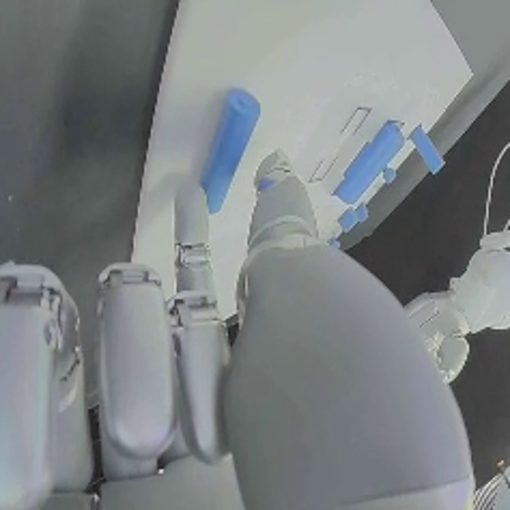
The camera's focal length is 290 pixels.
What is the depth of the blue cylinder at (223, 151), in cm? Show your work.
Physical size ~ 4.0 cm
Opposite edges: (206, 195), (247, 94)
Apparent size = sqrt((247 - 206)**2 + (195 - 94)**2) = 109 px
Distance = focal length * physical size / apparent size = 290 * 4.0 / 109 = 10.6 cm
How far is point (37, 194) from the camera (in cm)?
8.7
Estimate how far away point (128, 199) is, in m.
0.123
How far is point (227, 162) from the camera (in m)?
0.114
